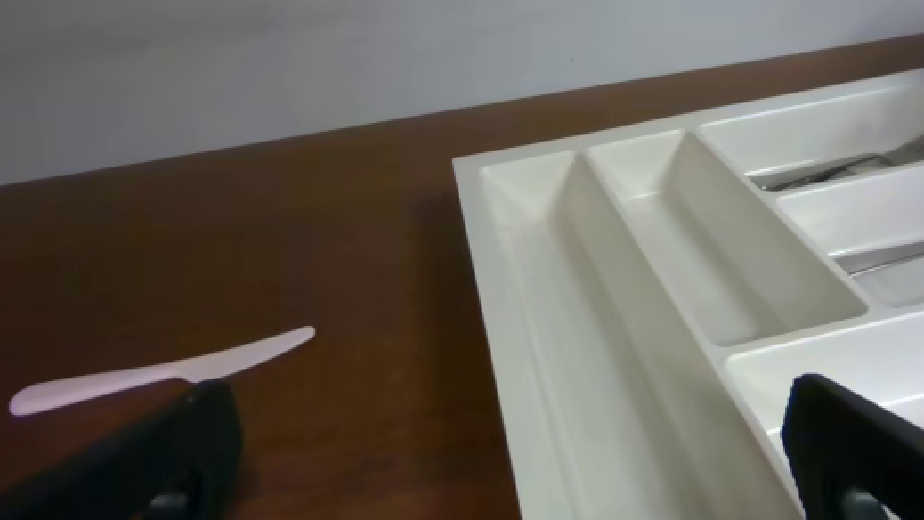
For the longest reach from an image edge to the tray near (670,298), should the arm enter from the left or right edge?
left

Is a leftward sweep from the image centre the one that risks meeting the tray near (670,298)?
no

